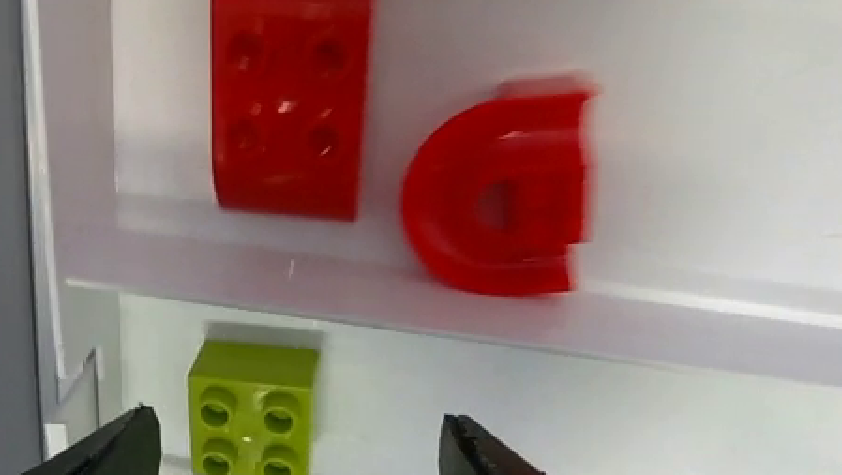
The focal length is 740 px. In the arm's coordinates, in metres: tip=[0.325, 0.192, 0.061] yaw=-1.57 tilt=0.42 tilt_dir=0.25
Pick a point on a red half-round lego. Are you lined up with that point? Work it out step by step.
Red half-round lego: at (497, 183)
Going straight down, the gripper lands at: (324, 322)
Error right in the image ≈ 0.039 m
Error up in the image ≈ 0.041 m
Image right, in the arm's axes = (cos(yaw), sin(yaw)) = (cos(-1.57), sin(-1.57)) = (0.001, -1.000)
Image up, in the arm's axes = (-sin(yaw), cos(yaw)) = (1.000, 0.001)
Move = error right * image right + error up * image up = 0.039 * (0.001, -1.000) + 0.041 * (1.000, 0.001) = (0.041, -0.039) m
Goal = tip + move = (0.325, 0.192) + (0.041, -0.039) = (0.366, 0.153) m
Distance to move = sqrt(0.041^2 + (-0.039)^2) = 0.057 m
Lined up (within 0.02 m)? 0.057 >= 0.02, so no
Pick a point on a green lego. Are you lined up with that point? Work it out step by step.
Green lego: at (250, 391)
Going straight down, the gripper lands at: (324, 322)
Error right in the image ≈ -0.017 m
Error up in the image ≈ -0.012 m
Image right, in the arm's axes = (cos(yaw), sin(yaw)) = (cos(-1.57), sin(-1.57)) = (0.001, -1.000)
Image up, in the arm's axes = (-sin(yaw), cos(yaw)) = (1.000, 0.001)
Move = error right * image right + error up * image up = -0.017 * (0.001, -1.000) + (-0.012) * (1.000, 0.001) = (-0.012, 0.017) m
Goal = tip + move = (0.325, 0.192) + (-0.012, 0.017) = (0.313, 0.209) m
Distance to move = sqrt((-0.012)^2 + 0.017^2) = 0.021 m
Lined up (within 0.02 m)? 0.021 >= 0.02, so no
